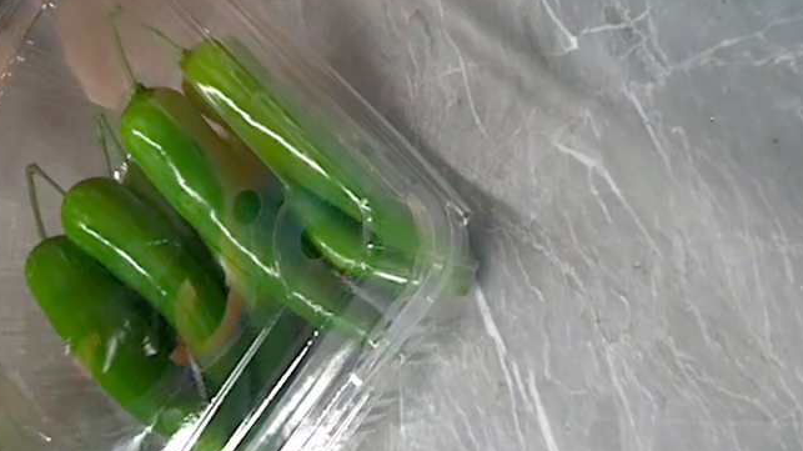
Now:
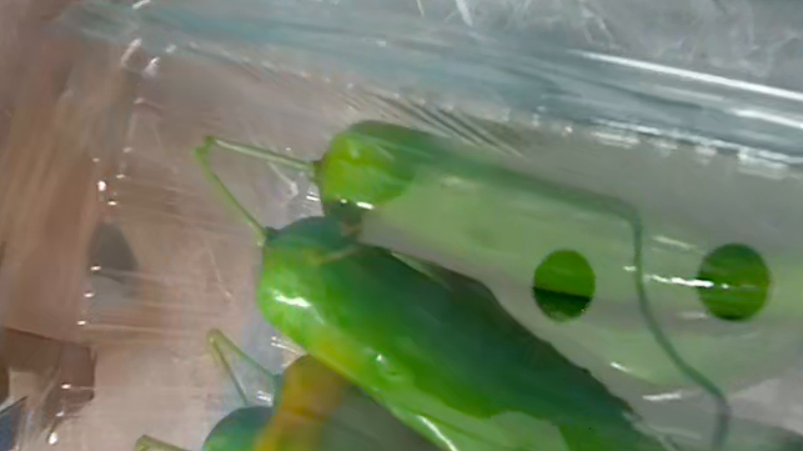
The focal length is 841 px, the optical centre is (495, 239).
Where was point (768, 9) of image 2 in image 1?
out of view
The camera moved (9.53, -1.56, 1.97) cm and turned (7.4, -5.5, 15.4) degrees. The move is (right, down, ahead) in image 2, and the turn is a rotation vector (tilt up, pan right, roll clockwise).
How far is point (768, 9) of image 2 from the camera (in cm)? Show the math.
Same point in image 1: out of view, so can't triangulate
Depth by eye ~ 17.1 cm
